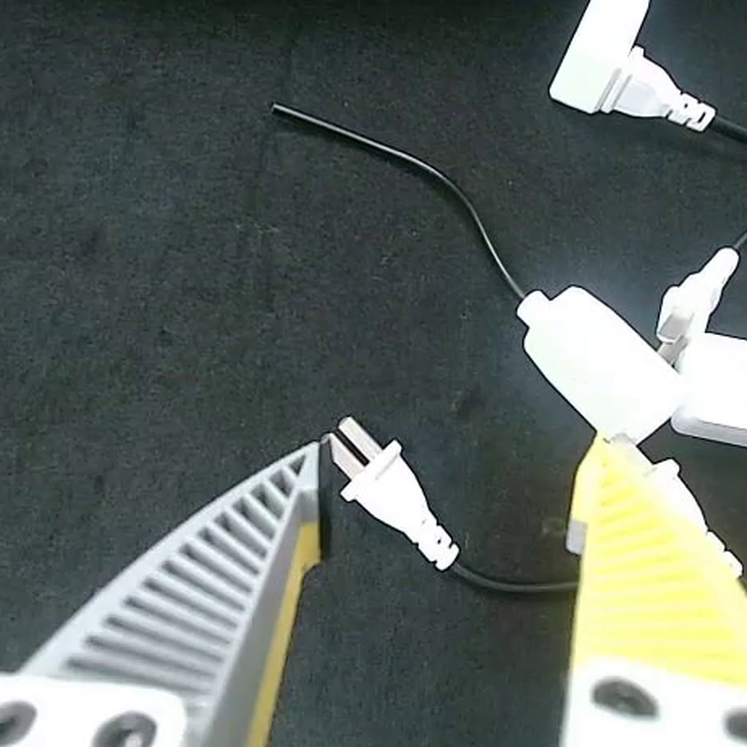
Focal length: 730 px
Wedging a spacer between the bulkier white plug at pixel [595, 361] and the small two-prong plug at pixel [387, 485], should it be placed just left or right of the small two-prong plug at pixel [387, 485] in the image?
right
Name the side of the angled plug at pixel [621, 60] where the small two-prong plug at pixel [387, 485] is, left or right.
left
